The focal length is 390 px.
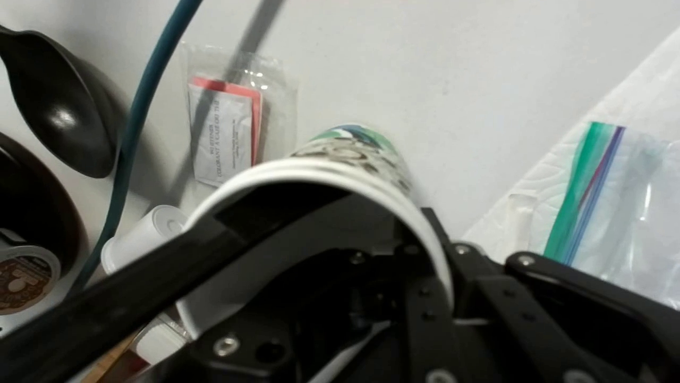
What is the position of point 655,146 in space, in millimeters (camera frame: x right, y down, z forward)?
(155, -23, 194)

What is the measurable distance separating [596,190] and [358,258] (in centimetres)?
15.3

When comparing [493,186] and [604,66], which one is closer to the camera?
[604,66]

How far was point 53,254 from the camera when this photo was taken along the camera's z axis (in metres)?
0.274

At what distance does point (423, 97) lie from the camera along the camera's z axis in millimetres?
213

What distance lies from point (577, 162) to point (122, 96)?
0.274 m

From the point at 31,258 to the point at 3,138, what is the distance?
0.308 feet

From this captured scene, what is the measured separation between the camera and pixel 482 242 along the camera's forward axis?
23.8 centimetres

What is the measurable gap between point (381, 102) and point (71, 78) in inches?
7.11

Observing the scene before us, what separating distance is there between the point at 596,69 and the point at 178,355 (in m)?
0.214

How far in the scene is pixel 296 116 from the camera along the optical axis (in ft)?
0.765

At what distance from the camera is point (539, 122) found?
205 mm

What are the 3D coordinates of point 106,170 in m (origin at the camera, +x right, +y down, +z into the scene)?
(-0.142, -0.014, 0.235)

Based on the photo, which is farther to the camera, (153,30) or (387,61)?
(153,30)

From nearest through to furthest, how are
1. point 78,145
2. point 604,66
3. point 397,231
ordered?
point 397,231, point 604,66, point 78,145

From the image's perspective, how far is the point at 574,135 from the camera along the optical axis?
0.665ft

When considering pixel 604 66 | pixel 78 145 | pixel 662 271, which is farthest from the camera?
pixel 78 145

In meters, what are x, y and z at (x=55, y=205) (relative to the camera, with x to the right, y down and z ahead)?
(-0.213, 0.009, 0.289)

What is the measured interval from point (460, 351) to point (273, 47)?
191 mm

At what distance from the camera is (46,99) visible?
23.8 cm

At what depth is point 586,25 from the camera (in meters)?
0.184

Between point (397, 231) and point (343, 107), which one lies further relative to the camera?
point (343, 107)

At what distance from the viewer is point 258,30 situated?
0.716 feet
